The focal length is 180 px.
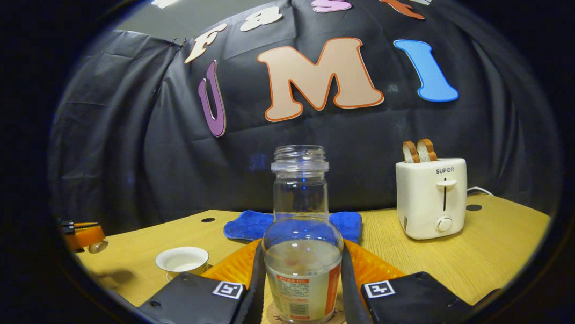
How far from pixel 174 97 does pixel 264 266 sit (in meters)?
1.173

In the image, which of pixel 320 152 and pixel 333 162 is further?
pixel 333 162

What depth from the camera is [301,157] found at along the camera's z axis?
0.117m

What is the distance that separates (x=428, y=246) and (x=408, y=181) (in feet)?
0.530

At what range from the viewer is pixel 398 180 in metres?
0.409

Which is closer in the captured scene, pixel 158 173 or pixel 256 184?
pixel 256 184

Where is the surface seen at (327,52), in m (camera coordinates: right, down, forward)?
(0.130, -0.445, 0.487)

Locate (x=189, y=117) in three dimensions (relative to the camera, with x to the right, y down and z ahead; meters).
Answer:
(-0.528, -0.270, 0.786)

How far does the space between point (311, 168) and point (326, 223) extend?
0.048 metres

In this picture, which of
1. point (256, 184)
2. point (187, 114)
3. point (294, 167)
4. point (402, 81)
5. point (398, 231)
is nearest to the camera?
point (294, 167)

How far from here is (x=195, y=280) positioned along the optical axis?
6.6 cm

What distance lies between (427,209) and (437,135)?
321 mm

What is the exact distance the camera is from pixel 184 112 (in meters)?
0.805

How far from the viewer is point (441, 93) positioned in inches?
13.68

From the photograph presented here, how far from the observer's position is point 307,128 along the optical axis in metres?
0.550

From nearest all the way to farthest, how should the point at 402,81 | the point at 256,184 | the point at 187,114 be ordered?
the point at 402,81 → the point at 256,184 → the point at 187,114

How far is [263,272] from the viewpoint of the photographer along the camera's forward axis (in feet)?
0.325

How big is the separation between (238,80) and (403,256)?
0.825 meters

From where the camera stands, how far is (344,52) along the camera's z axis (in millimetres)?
465

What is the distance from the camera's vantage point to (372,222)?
42.3 centimetres

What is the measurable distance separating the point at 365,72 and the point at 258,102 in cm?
39.9

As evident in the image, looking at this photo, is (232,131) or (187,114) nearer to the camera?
(232,131)

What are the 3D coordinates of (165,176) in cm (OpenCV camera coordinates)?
(-73.5, 9.0, 83.8)
